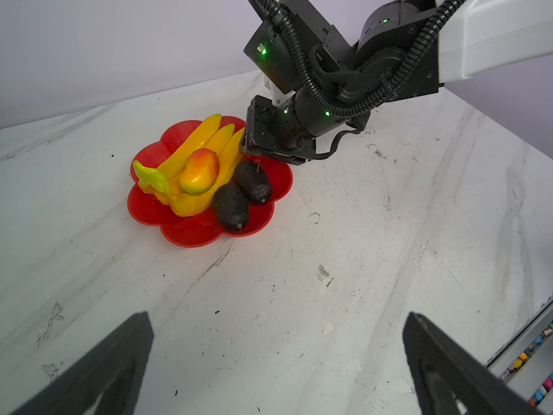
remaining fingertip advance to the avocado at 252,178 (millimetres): 297
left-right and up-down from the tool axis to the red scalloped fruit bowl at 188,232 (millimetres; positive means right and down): -129, 137
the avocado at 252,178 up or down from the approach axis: down
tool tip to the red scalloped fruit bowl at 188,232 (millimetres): 307
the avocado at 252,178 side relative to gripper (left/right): left
